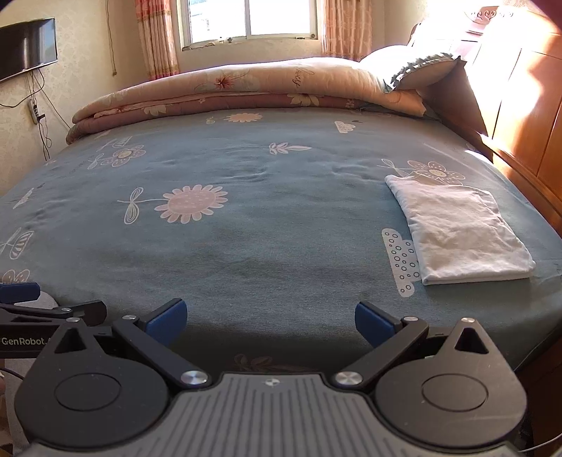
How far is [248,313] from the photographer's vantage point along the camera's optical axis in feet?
1.008

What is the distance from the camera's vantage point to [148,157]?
0.707m

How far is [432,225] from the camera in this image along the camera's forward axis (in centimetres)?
35.9

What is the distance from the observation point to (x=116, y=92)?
1090 millimetres

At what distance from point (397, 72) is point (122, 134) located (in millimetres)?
1241

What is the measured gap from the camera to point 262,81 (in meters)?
0.978

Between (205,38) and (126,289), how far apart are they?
9.520 feet

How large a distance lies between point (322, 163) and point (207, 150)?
326 millimetres

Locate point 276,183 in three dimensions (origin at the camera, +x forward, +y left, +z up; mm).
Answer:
(525, -8, 119)

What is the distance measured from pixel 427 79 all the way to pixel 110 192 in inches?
49.29

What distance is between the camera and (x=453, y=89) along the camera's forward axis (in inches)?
31.01

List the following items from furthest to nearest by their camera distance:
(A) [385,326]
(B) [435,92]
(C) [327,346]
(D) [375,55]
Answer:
(D) [375,55], (B) [435,92], (C) [327,346], (A) [385,326]

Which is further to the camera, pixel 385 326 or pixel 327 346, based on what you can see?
pixel 327 346

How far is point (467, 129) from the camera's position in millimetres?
737

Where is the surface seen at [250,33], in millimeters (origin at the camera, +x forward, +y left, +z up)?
(2051, 220, 2144)

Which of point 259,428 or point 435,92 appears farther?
point 435,92

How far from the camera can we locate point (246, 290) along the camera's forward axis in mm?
334

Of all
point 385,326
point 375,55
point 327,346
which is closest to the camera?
point 385,326

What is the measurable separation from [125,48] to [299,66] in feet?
7.731

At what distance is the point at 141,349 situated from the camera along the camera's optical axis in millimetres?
65

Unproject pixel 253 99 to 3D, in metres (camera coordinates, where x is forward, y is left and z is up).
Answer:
(1.047, 0.087, 0.637)

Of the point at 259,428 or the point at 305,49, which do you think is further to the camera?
the point at 305,49

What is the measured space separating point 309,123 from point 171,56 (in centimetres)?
224.4
